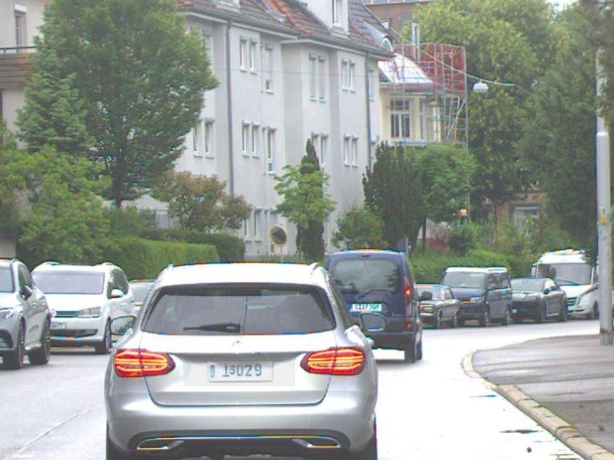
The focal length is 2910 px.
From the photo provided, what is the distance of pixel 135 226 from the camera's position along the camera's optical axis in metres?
76.9

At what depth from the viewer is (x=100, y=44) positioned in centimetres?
7800

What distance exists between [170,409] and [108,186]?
57107 millimetres

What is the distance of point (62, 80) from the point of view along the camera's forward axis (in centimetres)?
7651

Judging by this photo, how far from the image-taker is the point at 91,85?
3019 inches

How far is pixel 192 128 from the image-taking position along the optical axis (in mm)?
78745

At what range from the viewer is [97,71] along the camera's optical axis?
78.1 m

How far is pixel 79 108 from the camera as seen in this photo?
76.6 m

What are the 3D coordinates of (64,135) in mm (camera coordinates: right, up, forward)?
(-6371, 2477, 76338)

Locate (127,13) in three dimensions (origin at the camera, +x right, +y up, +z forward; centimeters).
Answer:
(-478, 572, 7764)

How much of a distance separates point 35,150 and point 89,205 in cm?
301

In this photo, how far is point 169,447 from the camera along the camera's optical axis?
17.7 meters

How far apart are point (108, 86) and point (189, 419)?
60633 millimetres

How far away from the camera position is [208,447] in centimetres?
1764

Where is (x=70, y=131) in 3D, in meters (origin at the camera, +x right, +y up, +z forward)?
(-6.21, 2.56, 76.41)
